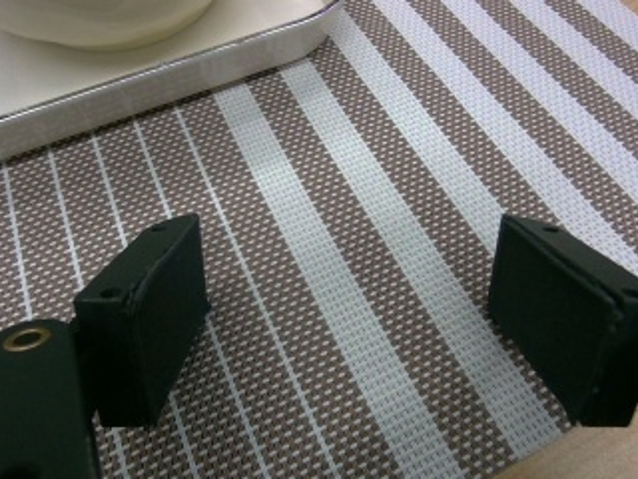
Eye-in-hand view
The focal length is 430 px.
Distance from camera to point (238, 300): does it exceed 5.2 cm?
Yes
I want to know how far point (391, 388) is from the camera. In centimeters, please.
I'd say 9.4 cm.
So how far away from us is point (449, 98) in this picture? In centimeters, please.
Estimated at 13.5 cm.
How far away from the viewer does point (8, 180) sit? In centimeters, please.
Its depth is about 11.8 cm.
